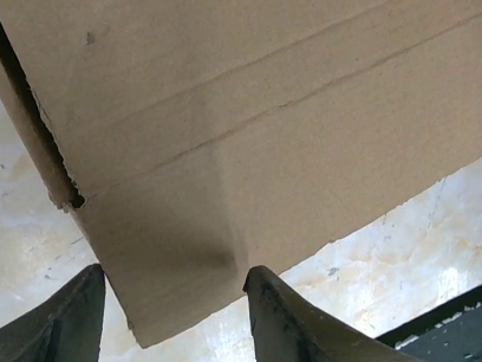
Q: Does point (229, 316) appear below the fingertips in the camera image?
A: yes
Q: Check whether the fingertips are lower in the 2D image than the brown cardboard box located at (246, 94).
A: yes
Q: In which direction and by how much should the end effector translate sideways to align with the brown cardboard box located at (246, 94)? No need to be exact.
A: 2 cm right
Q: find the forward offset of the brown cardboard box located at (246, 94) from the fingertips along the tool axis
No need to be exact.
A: 4 cm
